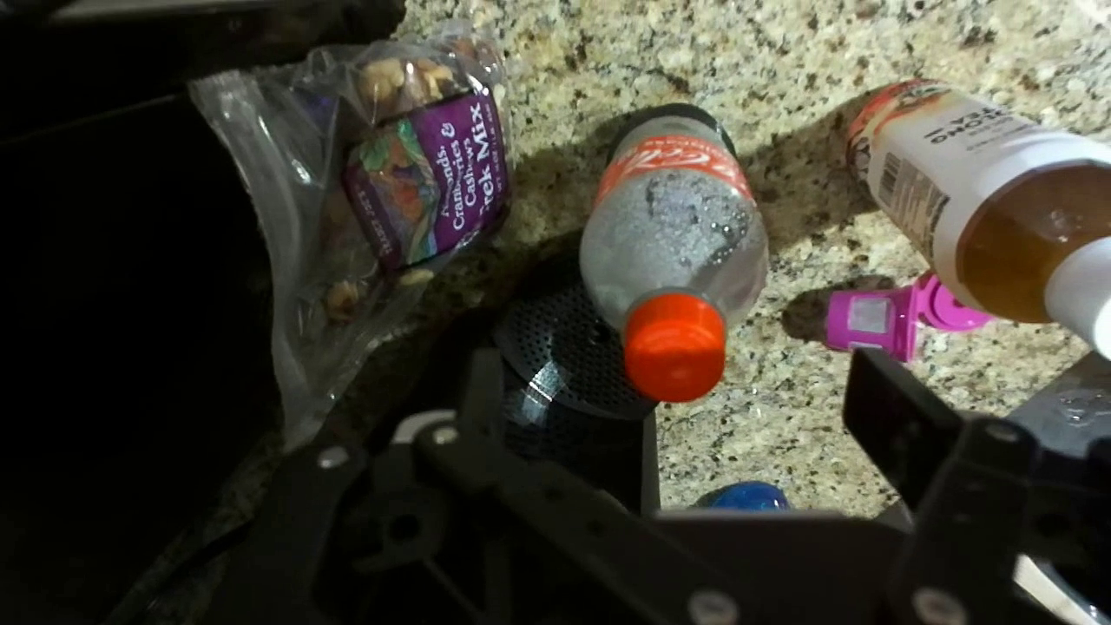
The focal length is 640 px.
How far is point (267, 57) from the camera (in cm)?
22.5
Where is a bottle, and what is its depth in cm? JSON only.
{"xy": [989, 183], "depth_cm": 21.5}
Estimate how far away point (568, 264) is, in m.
0.393
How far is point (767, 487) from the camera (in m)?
0.476
